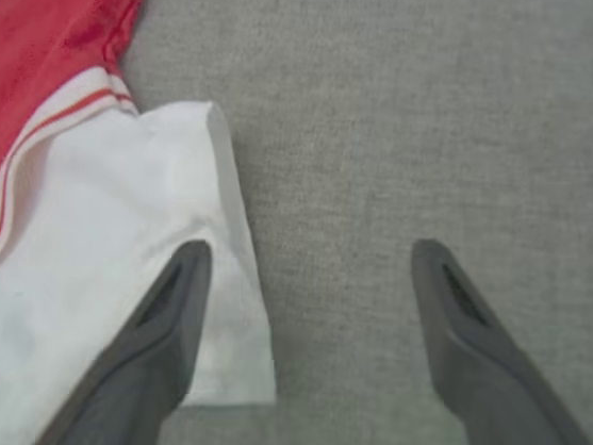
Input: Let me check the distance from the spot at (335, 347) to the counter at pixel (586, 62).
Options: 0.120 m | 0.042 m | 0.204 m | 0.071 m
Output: 0.120 m
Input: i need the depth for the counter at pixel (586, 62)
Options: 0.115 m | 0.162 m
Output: 0.162 m
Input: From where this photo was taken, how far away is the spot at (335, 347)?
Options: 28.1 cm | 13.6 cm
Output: 13.6 cm
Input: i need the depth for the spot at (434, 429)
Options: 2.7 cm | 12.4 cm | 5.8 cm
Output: 12.4 cm
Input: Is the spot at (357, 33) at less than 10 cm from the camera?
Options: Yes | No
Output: No
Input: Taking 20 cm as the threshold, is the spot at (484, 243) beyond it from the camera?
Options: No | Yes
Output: No
